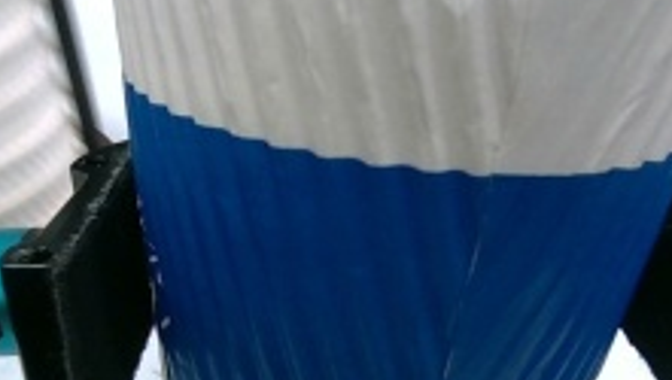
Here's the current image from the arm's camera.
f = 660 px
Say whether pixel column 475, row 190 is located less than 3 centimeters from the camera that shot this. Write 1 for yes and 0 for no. 0
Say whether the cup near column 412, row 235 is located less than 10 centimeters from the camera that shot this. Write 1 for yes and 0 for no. 1
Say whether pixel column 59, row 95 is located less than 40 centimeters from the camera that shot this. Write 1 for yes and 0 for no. 1
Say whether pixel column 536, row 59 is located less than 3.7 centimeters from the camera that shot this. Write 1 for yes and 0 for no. 0
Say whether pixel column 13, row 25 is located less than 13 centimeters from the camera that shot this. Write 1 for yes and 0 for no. 0
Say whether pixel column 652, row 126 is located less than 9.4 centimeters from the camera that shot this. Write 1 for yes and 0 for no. 1
